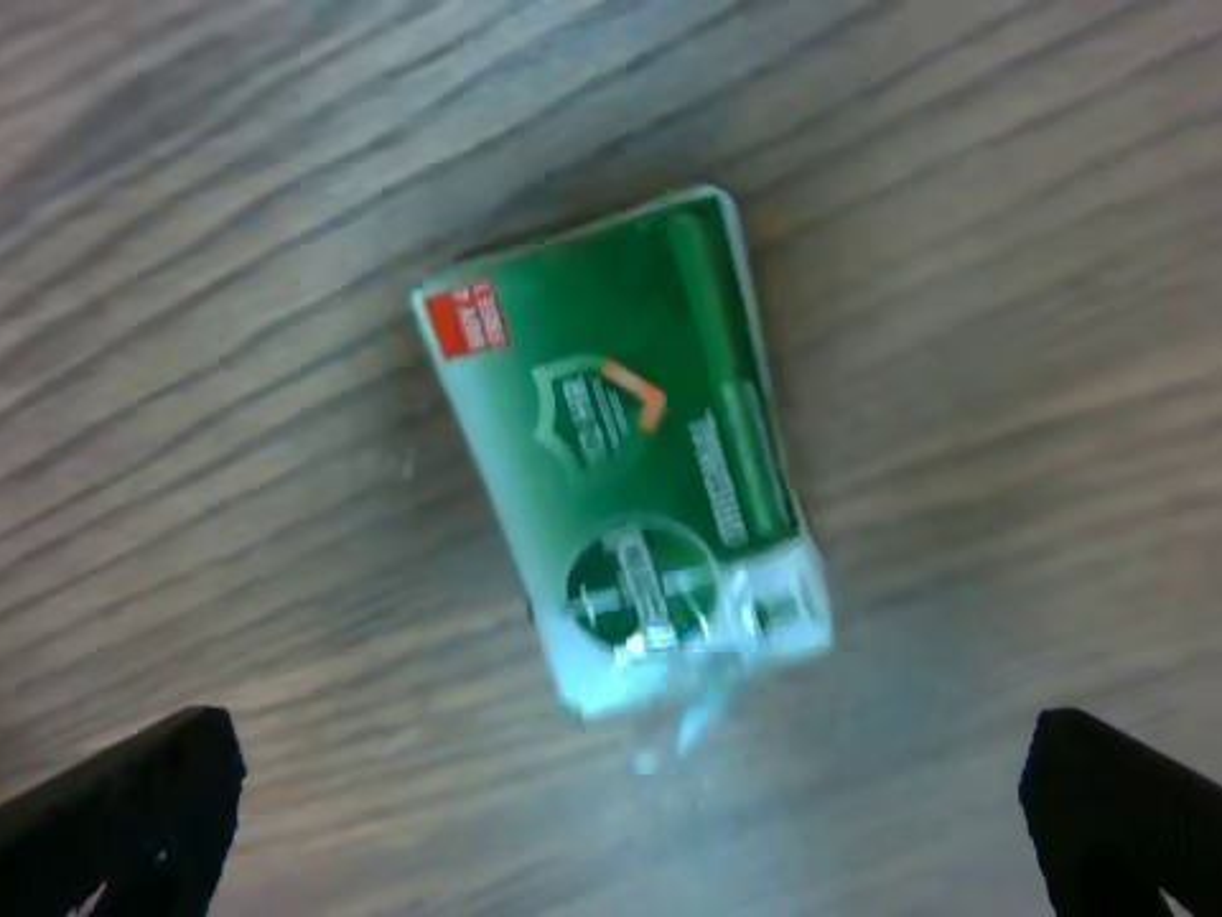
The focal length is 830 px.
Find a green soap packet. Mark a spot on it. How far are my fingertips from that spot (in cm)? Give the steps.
Where the fingertips would meet: at (617, 758), depth ~ 9.5 cm
Green soap packet: at (589, 327), depth ~ 13.9 cm
Forward = object depth - fingertip depth = 13.9 - 9.5 = 4.4 cm
Right of the fingertips ~ -0.5 cm
Down from the fingertips ~ -5.6 cm
Total distance = sqrt(forward**2 + right**2 + down**2) = sqrt(4.4**2 + (-0.5)**2 + (-5.6)**2) = 7.1 cm
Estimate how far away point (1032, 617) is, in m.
0.19
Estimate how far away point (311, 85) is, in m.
0.15
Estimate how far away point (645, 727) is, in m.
0.20
